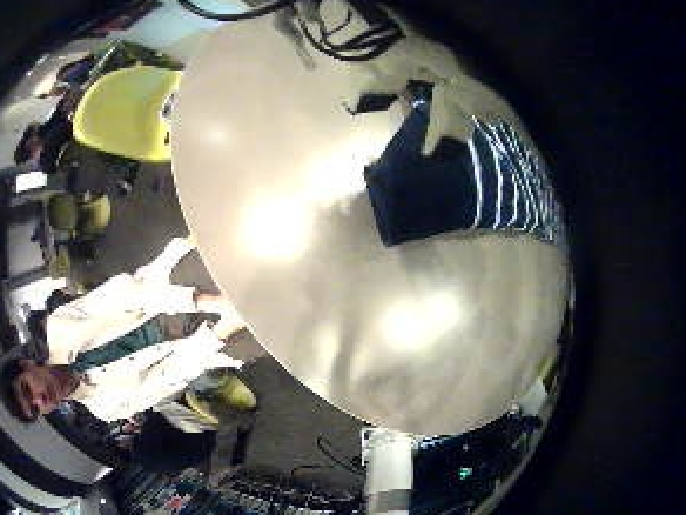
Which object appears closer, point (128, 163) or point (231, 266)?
point (231, 266)

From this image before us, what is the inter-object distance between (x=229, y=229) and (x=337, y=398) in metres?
0.24

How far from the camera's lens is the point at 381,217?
0.12m

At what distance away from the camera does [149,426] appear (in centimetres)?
26.6

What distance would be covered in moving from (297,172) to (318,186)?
24mm

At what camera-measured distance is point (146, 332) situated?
0.27 meters

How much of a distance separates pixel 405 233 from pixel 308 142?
117mm

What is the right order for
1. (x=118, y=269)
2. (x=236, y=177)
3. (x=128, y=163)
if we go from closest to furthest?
(x=236, y=177), (x=128, y=163), (x=118, y=269)

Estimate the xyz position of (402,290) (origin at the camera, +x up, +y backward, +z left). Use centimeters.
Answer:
(-2.8, -17.2, -5.7)

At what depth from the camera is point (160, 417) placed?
38.4cm

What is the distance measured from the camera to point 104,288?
0.598ft

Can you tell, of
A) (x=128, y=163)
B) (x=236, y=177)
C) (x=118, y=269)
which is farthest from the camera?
(x=118, y=269)

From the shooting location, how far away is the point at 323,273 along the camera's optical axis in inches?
6.66

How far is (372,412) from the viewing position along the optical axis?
18.9 centimetres

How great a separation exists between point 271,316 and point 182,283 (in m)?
0.40

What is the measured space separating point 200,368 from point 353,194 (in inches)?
23.76

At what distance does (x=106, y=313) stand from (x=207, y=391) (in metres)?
1.10

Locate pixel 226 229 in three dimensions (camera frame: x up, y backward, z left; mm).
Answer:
(36, -162, 119)

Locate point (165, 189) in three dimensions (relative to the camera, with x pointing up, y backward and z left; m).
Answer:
(0.645, -0.882, 1.266)

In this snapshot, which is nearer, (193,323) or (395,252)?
(395,252)

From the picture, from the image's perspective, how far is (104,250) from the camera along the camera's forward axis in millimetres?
875

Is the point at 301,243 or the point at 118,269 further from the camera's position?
the point at 118,269

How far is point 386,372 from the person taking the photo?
182 mm
